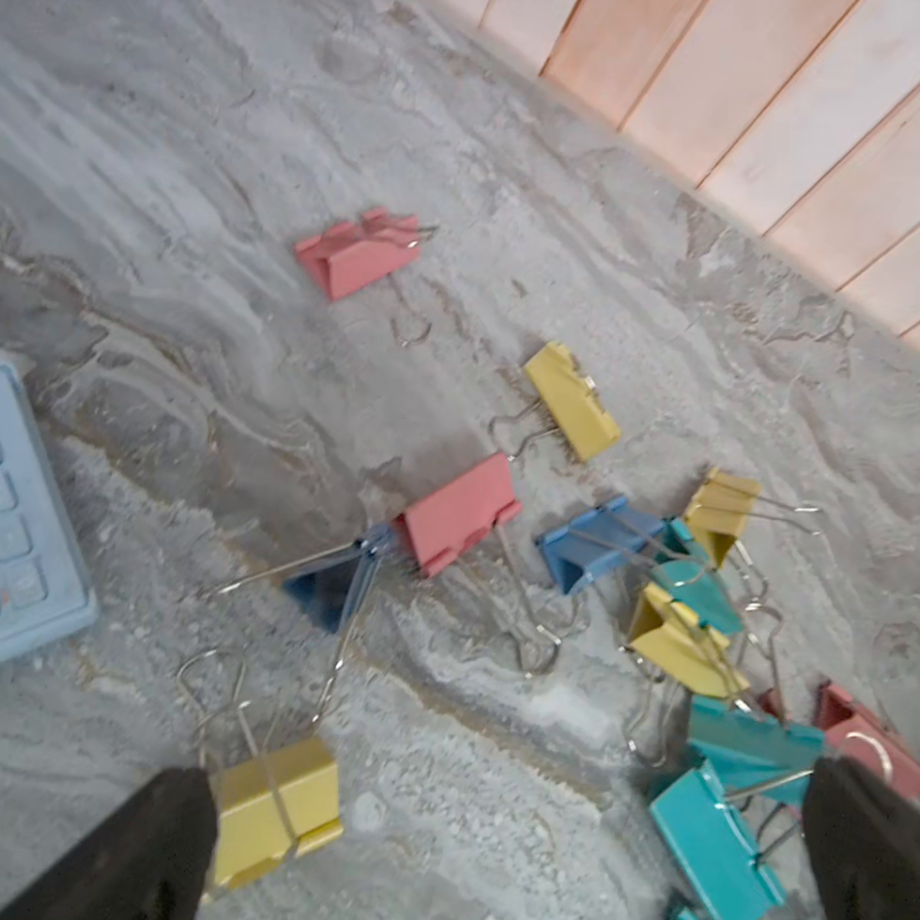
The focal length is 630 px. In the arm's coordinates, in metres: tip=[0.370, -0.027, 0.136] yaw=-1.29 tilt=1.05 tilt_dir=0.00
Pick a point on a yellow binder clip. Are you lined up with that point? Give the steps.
Yellow binder clip: pixel (276, 796)
Going straight down, the gripper lands at: (341, 796)
Gap right in the picture ≈ -0.019 m
Gap up in the picture ≈ -0.001 m
Picture right, in the arm's axes = (cos(yaw), sin(yaw)) = (cos(-1.29), sin(-1.29)) = (0.277, -0.961)
Picture up, in the arm's axes = (-sin(yaw), cos(yaw)) = (0.961, 0.277)
Move = gap right · picture right + gap up · picture up = -0.019 · (0.277, -0.961) + (-0.001) · (0.961, 0.277) = (-0.006, 0.018) m
Target = tip + move = (0.370, -0.027) + (-0.006, 0.018) = (0.364, -0.009) m
Length of the move = √((-0.006)² + 0.018²) = 0.019 m
Lined up (within 0.02 m)? 0.019 < 0.02, so yes
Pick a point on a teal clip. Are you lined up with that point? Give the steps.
Teal clip: pixel (702, 827)
Going straight down, the gripper lands at: (341, 796)
Gap right in the picture ≈ 0.128 m
Gap up in the picture ≈ -0.009 m
Picture right, in the arm's axes = (cos(yaw), sin(yaw)) = (cos(-1.29), sin(-1.29)) = (0.277, -0.961)
Picture up, in the arm's axes = (-sin(yaw), cos(yaw)) = (0.961, 0.277)
Move = gap right · picture right + gap up · picture up = 0.128 · (0.277, -0.961) + (-0.009) · (0.961, 0.277) = (0.027, -0.126) m
Target = tip + move = (0.370, -0.027) + (0.027, -0.126) = (0.397, -0.153) m
Length of the move = √(0.027² + (-0.126)²) = 0.129 m
Lined up (within 0.02 m)? 0.129 ≥ 0.02, so no
